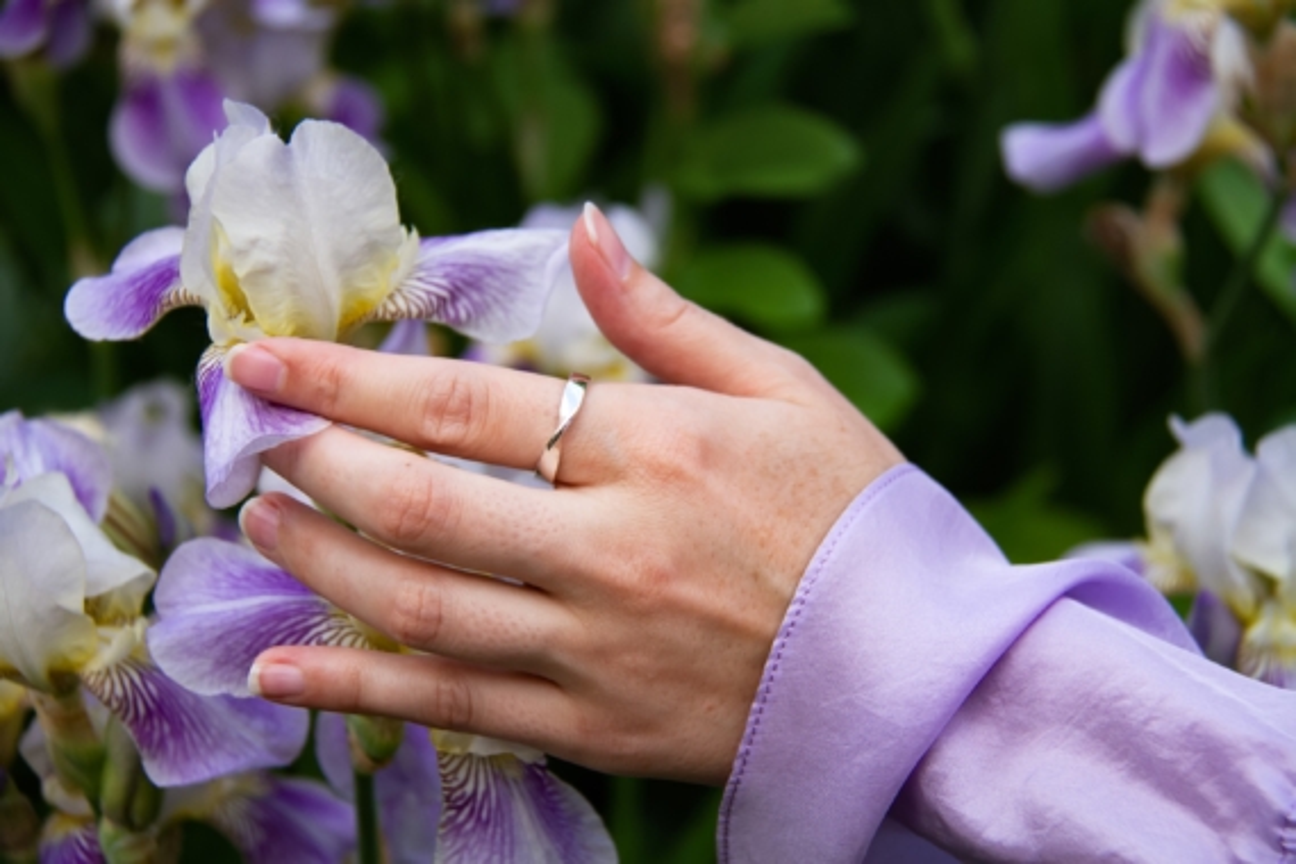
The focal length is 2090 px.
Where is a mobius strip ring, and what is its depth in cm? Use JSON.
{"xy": [562, 426], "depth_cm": 37.2}
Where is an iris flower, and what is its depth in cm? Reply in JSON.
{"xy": [303, 271], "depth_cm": 37.5}
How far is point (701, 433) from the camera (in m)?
0.384
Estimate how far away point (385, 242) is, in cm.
38.3
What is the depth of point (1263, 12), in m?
0.540
